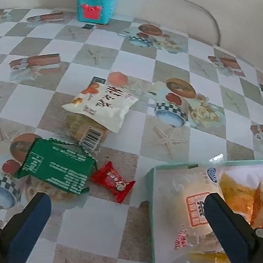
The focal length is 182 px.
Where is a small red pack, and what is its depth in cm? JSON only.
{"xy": [114, 181], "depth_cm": 18.4}
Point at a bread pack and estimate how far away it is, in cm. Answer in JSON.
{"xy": [195, 205], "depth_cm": 14.8}
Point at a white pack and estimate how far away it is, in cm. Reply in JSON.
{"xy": [102, 106], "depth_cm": 18.5}
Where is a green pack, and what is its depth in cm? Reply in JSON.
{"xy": [56, 165], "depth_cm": 17.1}
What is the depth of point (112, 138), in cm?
22.1
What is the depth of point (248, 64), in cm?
36.1
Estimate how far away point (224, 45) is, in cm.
37.1
